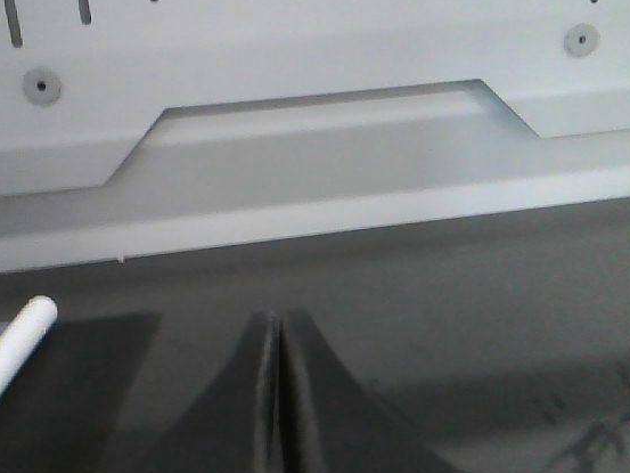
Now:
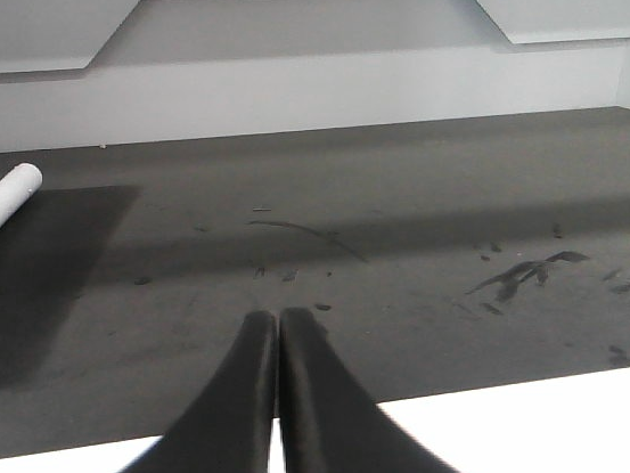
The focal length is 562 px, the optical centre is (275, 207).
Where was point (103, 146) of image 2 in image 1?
[121, 260]
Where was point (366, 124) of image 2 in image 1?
[392, 224]
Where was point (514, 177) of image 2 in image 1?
[562, 295]
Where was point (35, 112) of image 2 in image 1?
[53, 229]
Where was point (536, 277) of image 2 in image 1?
[612, 448]
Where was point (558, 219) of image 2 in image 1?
[623, 356]
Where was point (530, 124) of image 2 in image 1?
[567, 221]
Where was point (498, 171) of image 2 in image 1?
[543, 286]
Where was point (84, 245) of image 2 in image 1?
[99, 404]
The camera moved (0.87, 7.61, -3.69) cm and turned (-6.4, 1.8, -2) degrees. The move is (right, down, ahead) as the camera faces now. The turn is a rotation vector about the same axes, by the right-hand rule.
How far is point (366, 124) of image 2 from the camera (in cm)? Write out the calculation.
Same point in image 1: (392, 224)
Lens distortion: small
Without the rotation = (392, 224) rotated by (6.4, -1.8, 2) degrees = (374, 165)
Disparity in y = 165 - 124 = 41 px
Pixels from centre = 165 - 207 = -42 px
Depth = (focal length × move down - pixels from centre × move ahead) / disparity = (562 × 7.61 - (-42) × (-3.69)) / 41 = (4276.82 - 154.98) / 41 = 4121.84 / 41 = 100.5 cm
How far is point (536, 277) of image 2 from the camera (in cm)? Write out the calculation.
Same point in image 1: (612, 448)
Lens distortion: small
Without the rotation = (612, 448) rotated by (6.4, -1.8, 2) degrees = (568, 384)
Disparity in y = 384 - 277 = 107 px
Pixels from centre = 384 - 207 = 177 px
Depth = (focal length × move down - pixels from centre × move ahead) / disparity = (562 × 7.61 - 177 × (-3.69)) / 107 = (4276.82 - (-653.13)) / 107 = 4929.95 / 107 = 46.1 cm
